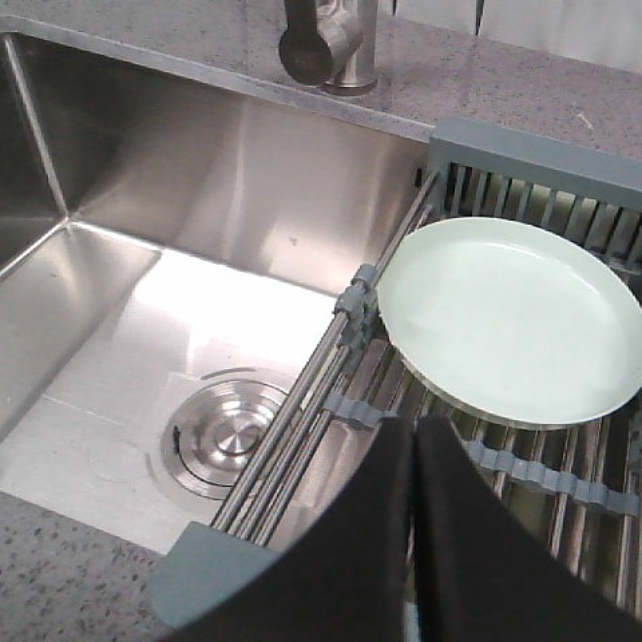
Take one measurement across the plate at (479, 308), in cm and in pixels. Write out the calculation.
Actual size ≈ 16.6 cm
Opposite edges: (388, 266), (641, 383)
Size in the image = √((641 - 388)² + (383 - 266)²) = 279 px
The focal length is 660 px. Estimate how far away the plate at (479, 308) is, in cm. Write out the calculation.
Depth = focal length × actual size / size in the image = 660 × 16.6 / 279 = 39.3 cm
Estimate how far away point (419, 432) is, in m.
0.109
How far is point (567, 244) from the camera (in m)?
0.475
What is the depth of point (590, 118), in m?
0.510
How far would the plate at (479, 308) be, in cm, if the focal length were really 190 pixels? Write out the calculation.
Depth = focal length × actual size / size in the image = 190 × 16.6 / 279 = 11.3 cm
